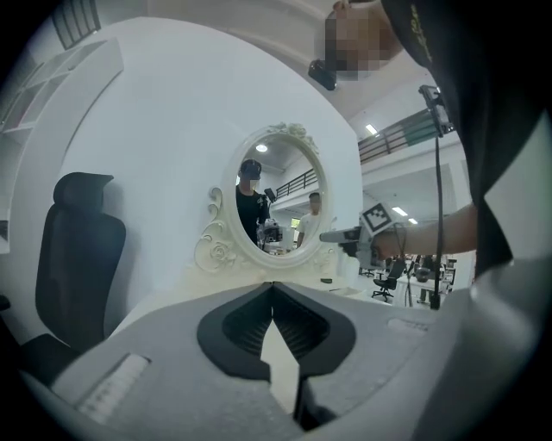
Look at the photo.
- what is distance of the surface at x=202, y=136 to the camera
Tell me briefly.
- Looks like 427 mm.
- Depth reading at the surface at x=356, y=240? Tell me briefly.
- About 293 mm.
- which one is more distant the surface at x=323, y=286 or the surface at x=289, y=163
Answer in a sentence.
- The farther one is the surface at x=289, y=163.
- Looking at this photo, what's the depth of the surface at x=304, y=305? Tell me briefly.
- 69 mm, roughly.
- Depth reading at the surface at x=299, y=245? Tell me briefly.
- 610 mm or so.
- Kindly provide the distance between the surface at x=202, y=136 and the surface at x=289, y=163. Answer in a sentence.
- The distance is about 417 mm.
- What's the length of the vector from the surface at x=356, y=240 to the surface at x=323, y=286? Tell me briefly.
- Somewhere around 295 mm.
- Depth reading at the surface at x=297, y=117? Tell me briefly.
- Somewhere near 627 mm.
